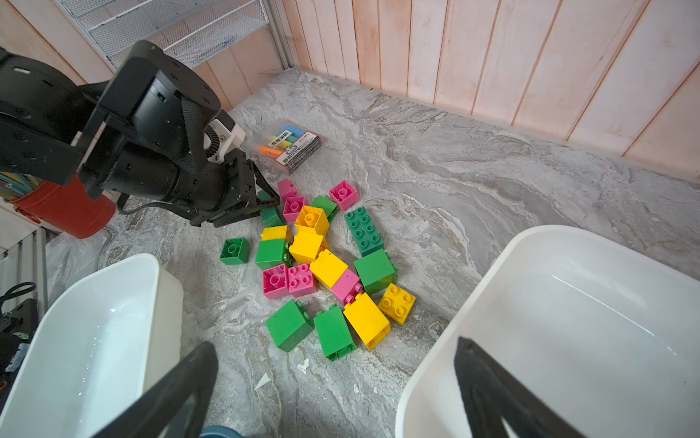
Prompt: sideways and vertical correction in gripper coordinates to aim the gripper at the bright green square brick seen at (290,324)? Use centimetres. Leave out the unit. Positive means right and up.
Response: [-4.5, -13.4]

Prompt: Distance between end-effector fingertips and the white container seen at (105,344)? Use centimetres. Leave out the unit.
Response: 41.8

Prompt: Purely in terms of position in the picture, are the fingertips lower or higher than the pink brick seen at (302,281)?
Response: lower

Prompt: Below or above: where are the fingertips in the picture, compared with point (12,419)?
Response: above

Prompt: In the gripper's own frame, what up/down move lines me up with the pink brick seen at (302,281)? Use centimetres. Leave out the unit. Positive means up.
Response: -11.9

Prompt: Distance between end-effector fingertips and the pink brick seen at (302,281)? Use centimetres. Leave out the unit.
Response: 21.3

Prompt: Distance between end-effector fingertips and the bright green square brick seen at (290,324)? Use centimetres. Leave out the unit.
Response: 19.0

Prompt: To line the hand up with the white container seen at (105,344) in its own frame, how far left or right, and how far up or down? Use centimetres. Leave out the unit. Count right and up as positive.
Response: [-31.3, -21.8]

